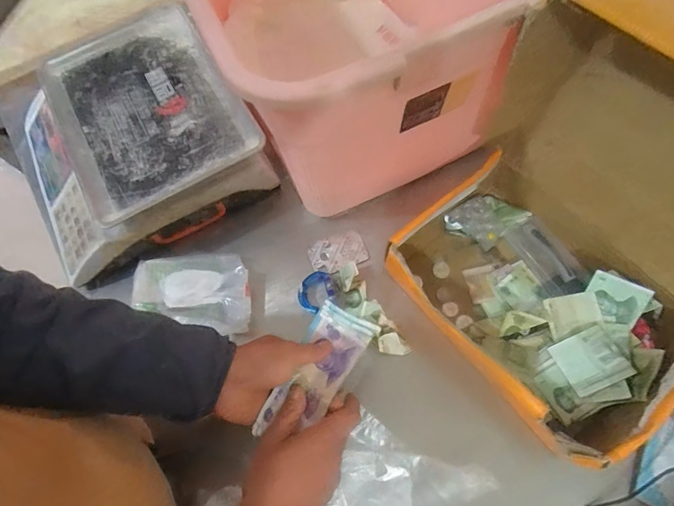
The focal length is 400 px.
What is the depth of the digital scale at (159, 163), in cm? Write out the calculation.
Endpoints: (47, 214), (250, 111)
True size ≈ 35.1 cm
Apparent size = √((250 − 47)² + (214 − 111)²) = 228 px
Distance from the camera = focal length × true size ÷ apparent size = 400 × 35.1 ÷ 228 = 61.6 cm
